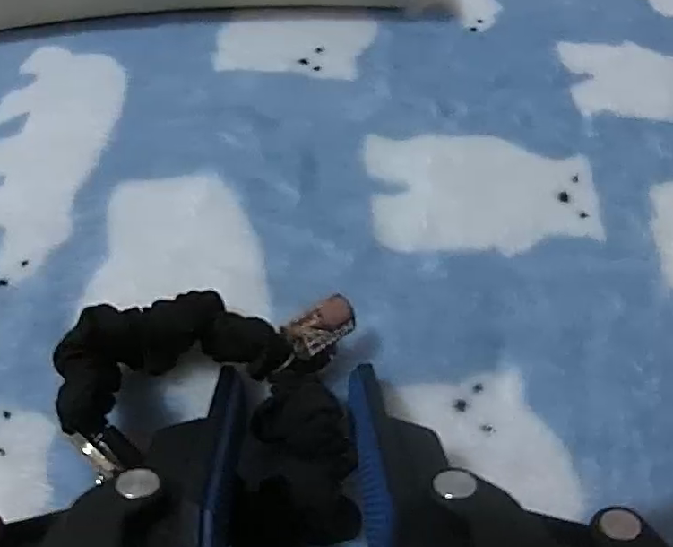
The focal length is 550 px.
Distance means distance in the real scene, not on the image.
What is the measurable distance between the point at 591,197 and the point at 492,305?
0.054 m

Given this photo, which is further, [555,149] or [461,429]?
[555,149]

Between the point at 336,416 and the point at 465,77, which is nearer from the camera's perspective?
the point at 336,416

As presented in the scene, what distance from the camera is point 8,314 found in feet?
0.427

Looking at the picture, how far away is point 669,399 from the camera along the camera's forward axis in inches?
5.18

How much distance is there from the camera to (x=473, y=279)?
14.6 centimetres

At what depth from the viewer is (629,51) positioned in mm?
196

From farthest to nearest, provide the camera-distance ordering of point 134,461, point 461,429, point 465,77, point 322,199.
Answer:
point 465,77 > point 322,199 > point 461,429 > point 134,461

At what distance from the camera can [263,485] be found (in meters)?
0.101

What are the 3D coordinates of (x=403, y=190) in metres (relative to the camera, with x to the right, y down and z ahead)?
(0.020, -0.024, 0.158)

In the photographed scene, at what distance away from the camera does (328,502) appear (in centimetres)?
10.1

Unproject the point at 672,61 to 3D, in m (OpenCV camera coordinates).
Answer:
(0.150, -0.089, 0.196)

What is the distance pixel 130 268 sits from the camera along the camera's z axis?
140 mm

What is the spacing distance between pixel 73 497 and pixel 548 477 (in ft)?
0.372

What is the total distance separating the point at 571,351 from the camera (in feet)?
0.451

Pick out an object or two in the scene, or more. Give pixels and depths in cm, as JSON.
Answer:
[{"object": "black scrunchie", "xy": [202, 357], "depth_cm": 13.0}]

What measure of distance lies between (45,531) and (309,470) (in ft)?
0.169

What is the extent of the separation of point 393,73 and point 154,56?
0.085 metres
